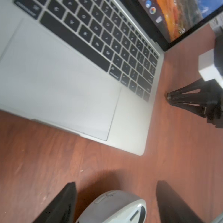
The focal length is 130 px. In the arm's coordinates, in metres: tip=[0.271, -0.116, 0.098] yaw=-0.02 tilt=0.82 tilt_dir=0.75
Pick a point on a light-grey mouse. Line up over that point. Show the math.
Light-grey mouse: at (111, 208)
Where the gripper would land: (76, 159)
Error right in the image ≈ 0.029 m
Error up in the image ≈ -0.050 m
Image right, in the arm's axes = (cos(yaw), sin(yaw)) = (cos(-0.02), sin(-0.02)) = (1.000, -0.020)
Image up, in the arm's axes = (-sin(yaw), cos(yaw)) = (0.020, 1.000)
Move = error right × image right + error up × image up = 0.029 × (1.000, -0.020) + (-0.050) × (0.020, 1.000) = (0.028, -0.051) m
Goal = tip + move = (0.271, -0.116) + (0.028, -0.051) = (0.299, -0.167) m
Distance to move = √(0.028² + (-0.051)²) = 0.058 m
Lined up to begin with (within 0.02 m)? 0.058 ≥ 0.02, so no
